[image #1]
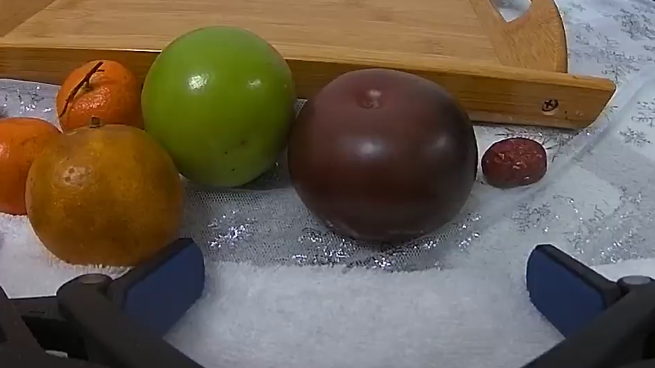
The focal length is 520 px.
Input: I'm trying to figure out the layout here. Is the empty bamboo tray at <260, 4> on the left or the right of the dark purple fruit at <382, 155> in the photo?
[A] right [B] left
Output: B
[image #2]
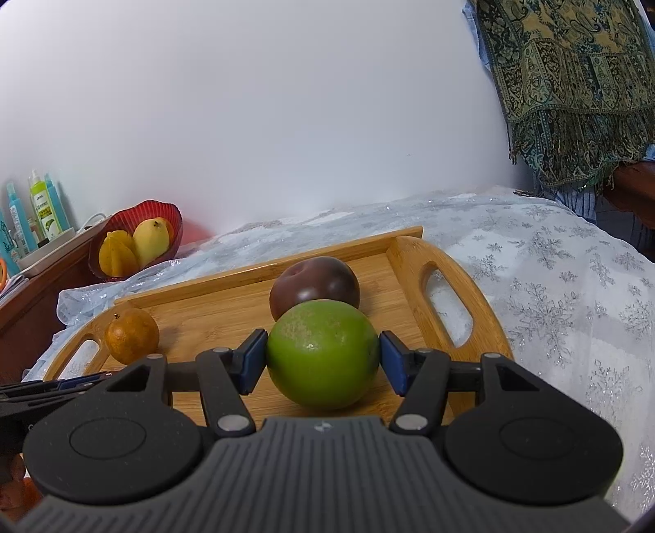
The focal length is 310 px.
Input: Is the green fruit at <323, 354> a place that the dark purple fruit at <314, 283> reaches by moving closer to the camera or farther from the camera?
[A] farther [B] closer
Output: B
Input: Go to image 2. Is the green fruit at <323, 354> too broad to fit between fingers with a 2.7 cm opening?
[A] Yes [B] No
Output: A
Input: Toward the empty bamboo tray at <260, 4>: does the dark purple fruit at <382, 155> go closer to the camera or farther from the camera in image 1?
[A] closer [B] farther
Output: B
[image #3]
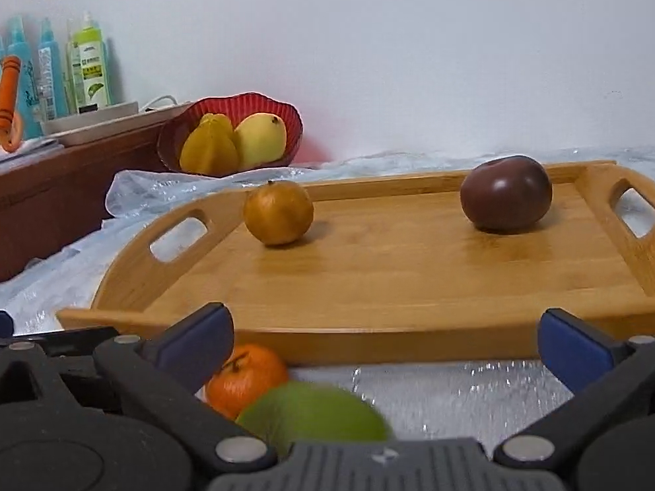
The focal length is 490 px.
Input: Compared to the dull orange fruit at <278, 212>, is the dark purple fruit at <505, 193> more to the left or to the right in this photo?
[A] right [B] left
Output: A
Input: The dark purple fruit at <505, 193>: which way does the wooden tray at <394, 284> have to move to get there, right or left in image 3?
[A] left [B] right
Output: B
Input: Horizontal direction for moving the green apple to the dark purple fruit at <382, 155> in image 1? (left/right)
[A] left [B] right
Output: B
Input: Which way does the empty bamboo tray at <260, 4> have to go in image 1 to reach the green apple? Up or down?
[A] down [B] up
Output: A
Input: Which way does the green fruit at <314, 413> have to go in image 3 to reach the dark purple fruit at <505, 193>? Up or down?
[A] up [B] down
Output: A
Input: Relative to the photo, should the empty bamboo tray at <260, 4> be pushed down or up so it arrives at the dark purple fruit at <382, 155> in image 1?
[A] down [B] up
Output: A
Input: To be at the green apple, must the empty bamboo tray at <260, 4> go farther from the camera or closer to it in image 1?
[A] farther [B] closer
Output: B
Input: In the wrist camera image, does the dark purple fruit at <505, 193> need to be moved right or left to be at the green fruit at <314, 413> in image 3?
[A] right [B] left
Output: B
